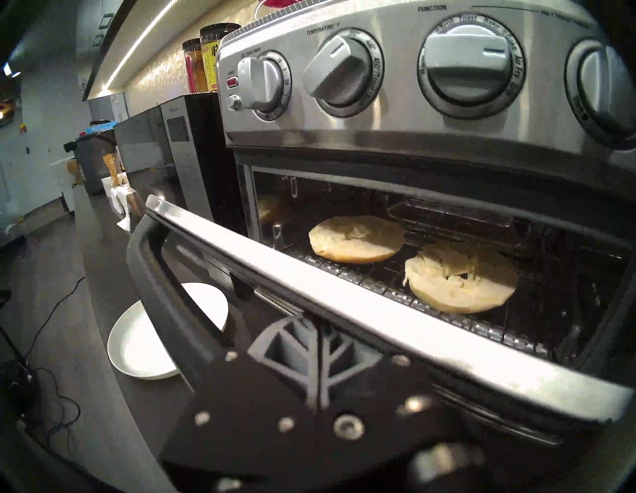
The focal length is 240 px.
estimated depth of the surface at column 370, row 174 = 16.6 cm
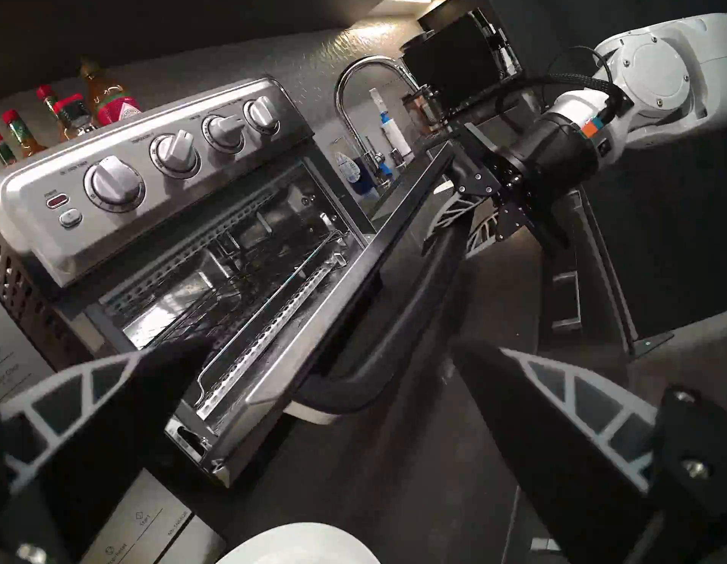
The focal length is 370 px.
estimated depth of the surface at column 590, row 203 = 101.2 cm
